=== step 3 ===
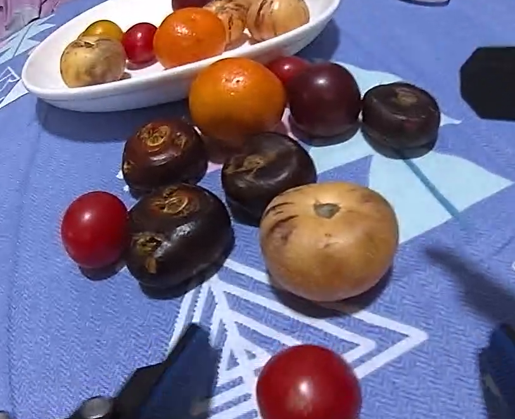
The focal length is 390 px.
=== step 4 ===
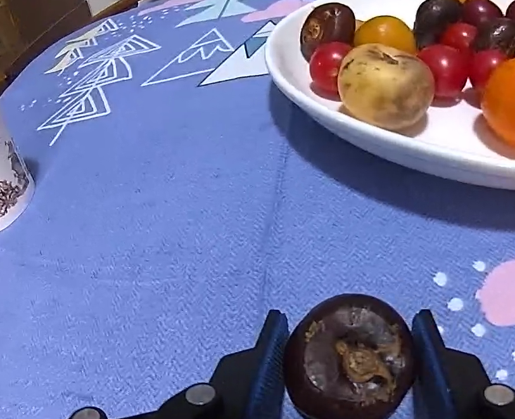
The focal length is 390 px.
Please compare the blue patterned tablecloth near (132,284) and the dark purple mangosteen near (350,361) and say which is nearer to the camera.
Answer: dark purple mangosteen
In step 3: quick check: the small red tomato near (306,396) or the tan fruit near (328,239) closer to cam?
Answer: small red tomato
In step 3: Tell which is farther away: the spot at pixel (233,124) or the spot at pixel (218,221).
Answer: spot at pixel (233,124)
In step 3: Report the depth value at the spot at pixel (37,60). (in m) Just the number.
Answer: 0.269
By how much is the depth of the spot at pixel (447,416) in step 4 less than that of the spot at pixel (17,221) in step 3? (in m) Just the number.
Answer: 0.123
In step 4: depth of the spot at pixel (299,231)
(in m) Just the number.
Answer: 0.163
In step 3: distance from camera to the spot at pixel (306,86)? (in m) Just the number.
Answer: 0.180
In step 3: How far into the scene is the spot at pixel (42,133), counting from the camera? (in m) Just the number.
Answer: 0.246
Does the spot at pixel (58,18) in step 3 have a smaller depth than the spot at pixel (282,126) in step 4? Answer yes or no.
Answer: no
